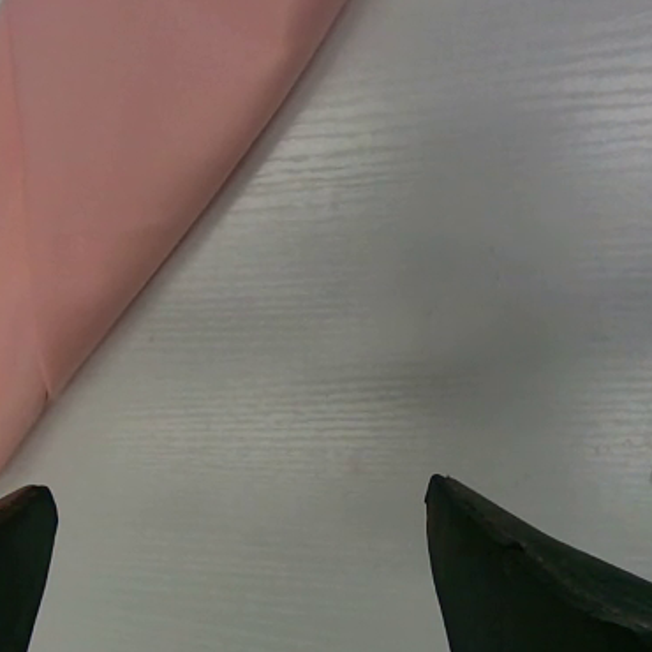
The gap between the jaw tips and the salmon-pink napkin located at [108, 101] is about 12 centimeters.
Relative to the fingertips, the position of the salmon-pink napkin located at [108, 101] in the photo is higher.
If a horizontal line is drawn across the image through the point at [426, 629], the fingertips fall above it.
